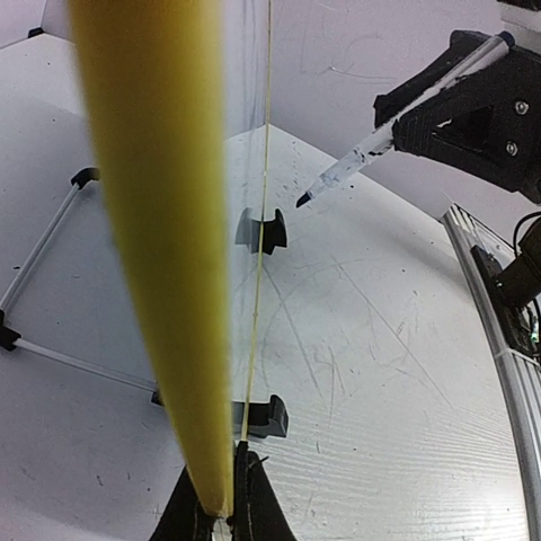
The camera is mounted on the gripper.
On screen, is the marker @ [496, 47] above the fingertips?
Yes.
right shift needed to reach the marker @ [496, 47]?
Yes.
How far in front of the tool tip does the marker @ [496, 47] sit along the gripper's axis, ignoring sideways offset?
Around 0.09 m.
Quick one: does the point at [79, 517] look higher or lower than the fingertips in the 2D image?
Lower.
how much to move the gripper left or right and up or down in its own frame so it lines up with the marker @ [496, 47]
Right 0.12 m and up 0.12 m.
